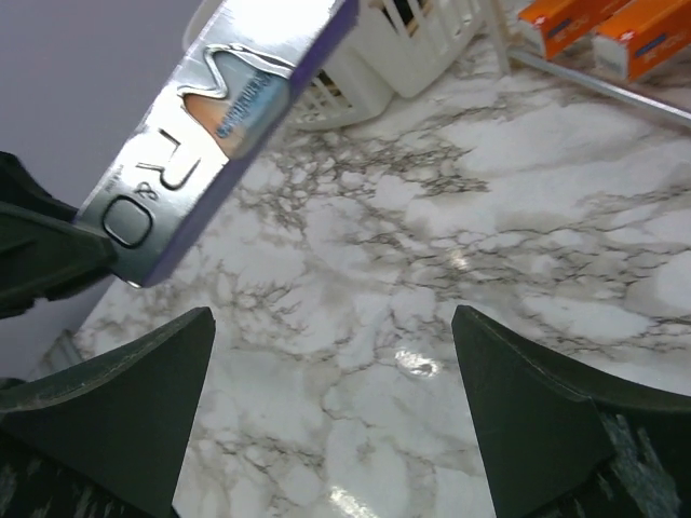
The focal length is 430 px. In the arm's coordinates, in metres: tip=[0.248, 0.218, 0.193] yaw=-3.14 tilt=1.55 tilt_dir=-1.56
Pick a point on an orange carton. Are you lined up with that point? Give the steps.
Orange carton: at (649, 31)
Spot straight below the gripper: (486, 440)
Gap right in the image ≈ 0.181 m
Gap up in the image ≈ 0.216 m
Image right, in the arm's axes = (cos(yaw), sin(yaw)) = (cos(-3.14), sin(-3.14)) = (-1.000, -0.002)
Image up, in the arm's axes = (-sin(yaw), cos(yaw)) = (0.002, -1.000)
Move = gap right × image right + gap up × image up = 0.181 × (-1.000, -0.002) + 0.216 × (0.002, -1.000) = (-0.181, -0.216) m
Target = tip + move = (0.248, 0.218) + (-0.181, -0.216) = (0.067, 0.002) m
Length of the move = √((-0.181)² + (-0.216)²) = 0.282 m
Lined up (within 0.02 m)? 0.282 ≥ 0.02, so no
